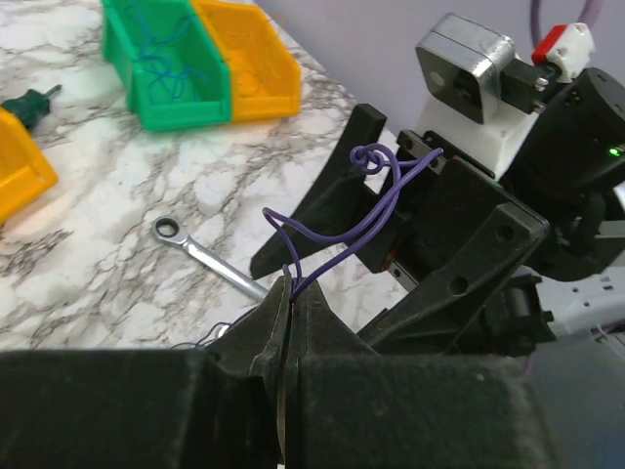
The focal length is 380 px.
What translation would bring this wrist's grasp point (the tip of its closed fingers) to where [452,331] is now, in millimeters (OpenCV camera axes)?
(81, 31, 58)

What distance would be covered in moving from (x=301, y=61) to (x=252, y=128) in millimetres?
235

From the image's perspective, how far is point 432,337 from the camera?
207 millimetres

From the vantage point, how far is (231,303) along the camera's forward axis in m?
0.435

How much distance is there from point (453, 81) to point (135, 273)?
1.167 ft

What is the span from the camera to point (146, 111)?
453 millimetres

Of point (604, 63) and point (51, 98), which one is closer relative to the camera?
point (51, 98)

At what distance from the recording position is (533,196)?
246 mm

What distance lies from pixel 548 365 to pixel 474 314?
531 mm

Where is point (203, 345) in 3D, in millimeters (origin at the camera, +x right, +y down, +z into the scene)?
(-117, 111, 399)

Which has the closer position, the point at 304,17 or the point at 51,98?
the point at 51,98

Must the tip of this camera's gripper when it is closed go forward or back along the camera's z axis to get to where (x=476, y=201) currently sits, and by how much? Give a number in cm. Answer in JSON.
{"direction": "forward", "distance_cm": 4.7}

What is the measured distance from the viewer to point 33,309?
1.135 ft

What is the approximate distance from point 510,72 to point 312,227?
0.436 ft

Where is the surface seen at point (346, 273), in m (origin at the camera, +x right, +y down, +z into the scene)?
(0.043, 0.047, 0.531)

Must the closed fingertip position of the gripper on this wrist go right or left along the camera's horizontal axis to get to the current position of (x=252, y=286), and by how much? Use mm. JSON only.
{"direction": "left", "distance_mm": 67}

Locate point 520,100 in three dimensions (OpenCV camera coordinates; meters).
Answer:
(0.095, -0.064, 0.176)

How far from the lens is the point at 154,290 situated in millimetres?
403

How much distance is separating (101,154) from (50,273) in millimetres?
156

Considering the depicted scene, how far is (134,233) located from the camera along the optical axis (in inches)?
16.64

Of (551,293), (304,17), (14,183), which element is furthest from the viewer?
(304,17)

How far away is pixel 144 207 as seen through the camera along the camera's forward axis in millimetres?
441

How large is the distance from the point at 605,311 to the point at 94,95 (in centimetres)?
65.2

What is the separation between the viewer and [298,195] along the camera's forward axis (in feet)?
1.832

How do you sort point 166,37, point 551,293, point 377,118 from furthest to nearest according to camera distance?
point 166,37 > point 551,293 > point 377,118

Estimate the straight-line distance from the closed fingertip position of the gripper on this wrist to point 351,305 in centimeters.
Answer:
36.9
